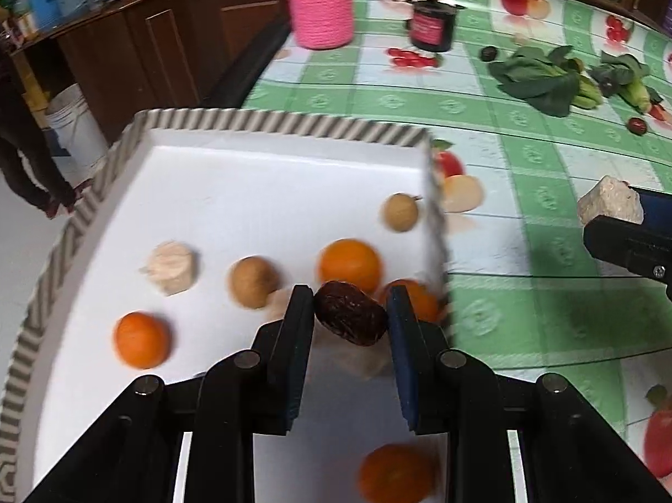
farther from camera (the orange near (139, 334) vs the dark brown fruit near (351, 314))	The orange
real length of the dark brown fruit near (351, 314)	0.028 m
